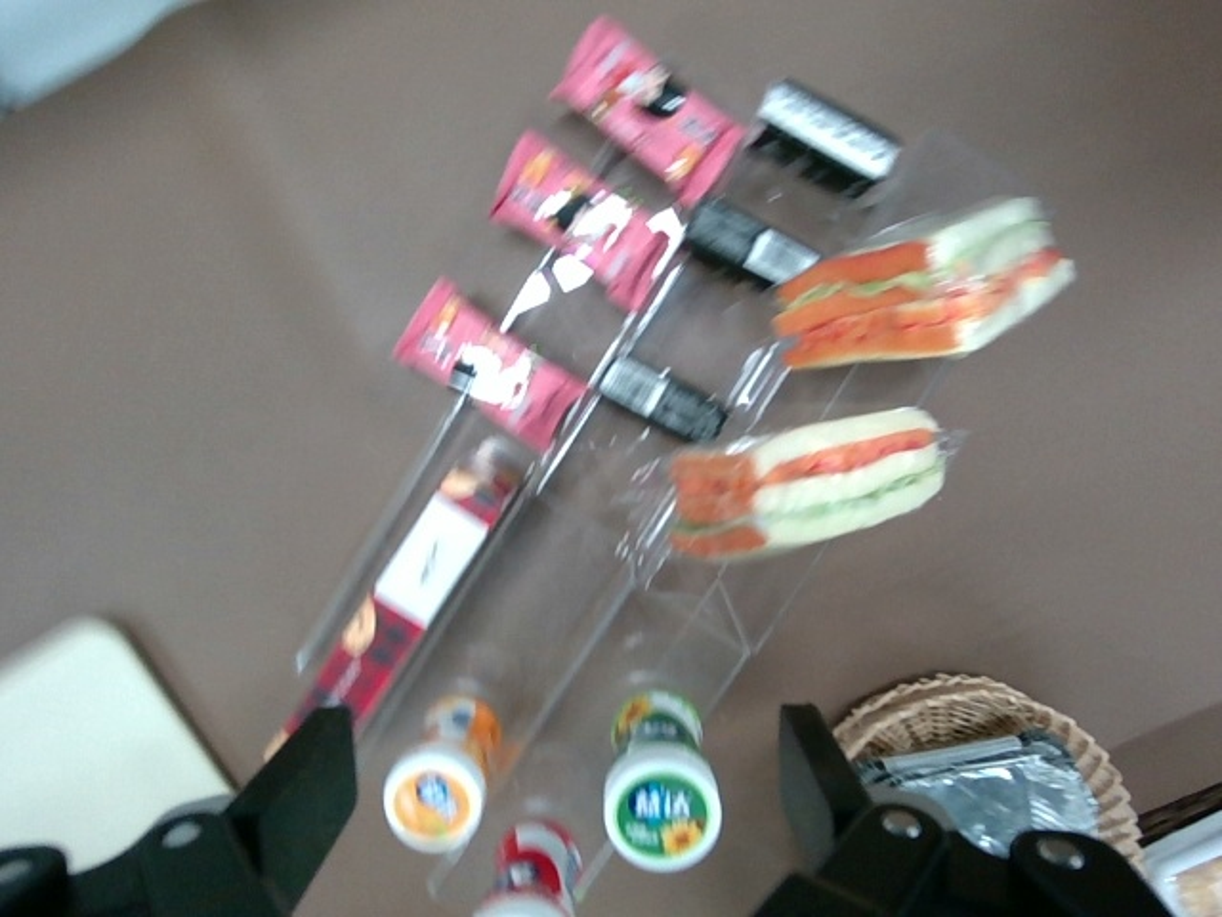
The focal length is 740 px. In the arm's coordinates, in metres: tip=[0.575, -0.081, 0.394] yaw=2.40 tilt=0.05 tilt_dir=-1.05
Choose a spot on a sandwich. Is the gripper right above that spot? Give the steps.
Sandwich: at (936, 285)
Where the gripper would land: (634, 469)
Error right in the image ≈ 0.129 m
Error up in the image ≈ 0.103 m
Image right, in the arm's axes = (cos(yaw), sin(yaw)) = (cos(2.40), sin(2.40)) = (-0.737, 0.675)
Image up, in the arm's axes = (-sin(yaw), cos(yaw)) = (-0.675, -0.737)
Move = error right * image right + error up * image up = 0.129 * (-0.737, 0.675) + 0.103 * (-0.675, -0.737) = (-0.165, 0.011) m
Target = tip + move = (0.575, -0.081) + (-0.165, 0.011) = (0.410, -0.070) m
Distance to move = sqrt((-0.165)^2 + 0.011^2) = 0.165 m
Lined up (within 0.02 m)? 0.165 >= 0.02, so no
